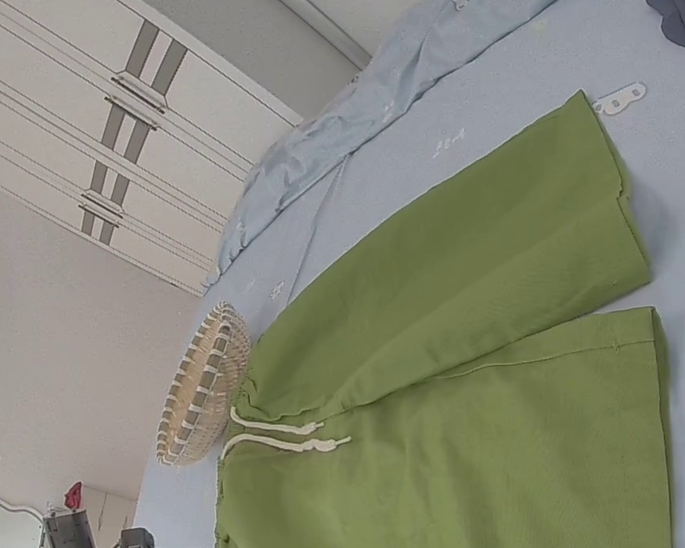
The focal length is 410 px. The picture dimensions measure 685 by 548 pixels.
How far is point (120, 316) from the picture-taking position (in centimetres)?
285.1

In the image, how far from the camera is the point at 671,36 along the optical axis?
0.273 m

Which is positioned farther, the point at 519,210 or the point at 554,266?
the point at 519,210

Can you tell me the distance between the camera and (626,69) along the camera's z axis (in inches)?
12.05

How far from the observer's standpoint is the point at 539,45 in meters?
0.469

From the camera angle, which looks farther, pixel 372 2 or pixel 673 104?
pixel 372 2

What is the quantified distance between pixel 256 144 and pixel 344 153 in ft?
2.972

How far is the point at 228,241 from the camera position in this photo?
4.288 ft

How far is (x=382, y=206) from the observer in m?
0.560

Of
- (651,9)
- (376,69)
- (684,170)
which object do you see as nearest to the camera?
(684,170)

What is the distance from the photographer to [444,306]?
0.918 ft

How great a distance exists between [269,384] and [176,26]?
1.333m

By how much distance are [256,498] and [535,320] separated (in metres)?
0.315

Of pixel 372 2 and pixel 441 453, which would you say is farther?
pixel 372 2

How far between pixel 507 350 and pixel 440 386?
57 millimetres

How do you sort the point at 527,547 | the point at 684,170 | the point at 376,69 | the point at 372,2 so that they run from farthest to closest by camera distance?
the point at 372,2 → the point at 376,69 → the point at 684,170 → the point at 527,547

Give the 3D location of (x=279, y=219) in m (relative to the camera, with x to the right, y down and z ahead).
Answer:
(-0.154, -0.130, 1.056)

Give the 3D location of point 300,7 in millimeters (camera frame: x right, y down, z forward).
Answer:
(-232, -1076, 1655)

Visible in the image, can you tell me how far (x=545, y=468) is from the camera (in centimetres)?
17.7

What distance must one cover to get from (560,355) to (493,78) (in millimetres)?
446

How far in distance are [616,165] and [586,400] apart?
0.591 feet

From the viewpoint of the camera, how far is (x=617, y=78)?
31.0 cm

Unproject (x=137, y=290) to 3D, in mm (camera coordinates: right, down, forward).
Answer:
(-1309, 65, 2697)
